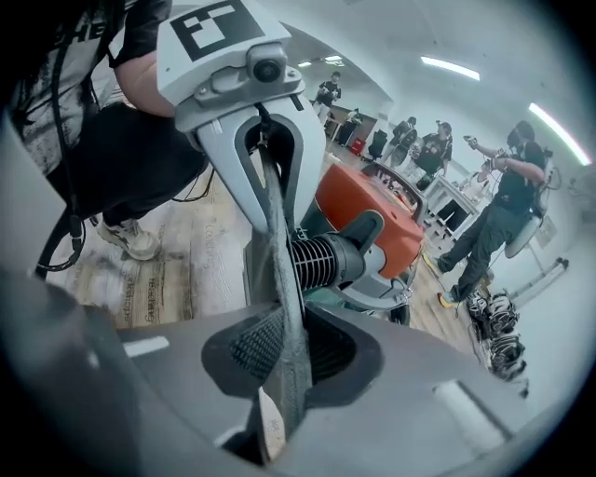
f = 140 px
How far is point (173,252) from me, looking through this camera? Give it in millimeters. Roughly 422 mm.
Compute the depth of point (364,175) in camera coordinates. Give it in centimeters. Depth: 23.8 cm.
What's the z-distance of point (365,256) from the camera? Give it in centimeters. 15.3 cm from the camera.
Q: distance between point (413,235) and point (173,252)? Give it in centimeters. approx 67.6 cm
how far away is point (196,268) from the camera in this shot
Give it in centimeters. Maybe 42.4 cm.
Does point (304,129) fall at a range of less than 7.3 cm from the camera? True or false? false
